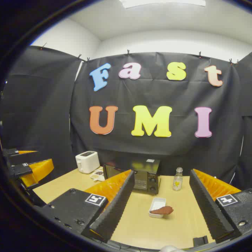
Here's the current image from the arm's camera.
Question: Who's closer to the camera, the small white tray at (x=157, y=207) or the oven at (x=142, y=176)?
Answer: The small white tray is the nearer one.

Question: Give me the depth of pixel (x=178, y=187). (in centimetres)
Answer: It's 55.5 cm away.

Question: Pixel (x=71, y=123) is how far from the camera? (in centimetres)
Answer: The depth is 123.4 cm.

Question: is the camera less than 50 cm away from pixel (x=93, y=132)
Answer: No

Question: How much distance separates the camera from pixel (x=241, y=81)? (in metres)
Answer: Looks like 0.584 m.

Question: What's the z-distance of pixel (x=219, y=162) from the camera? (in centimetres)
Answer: I'd say 72.1 cm.

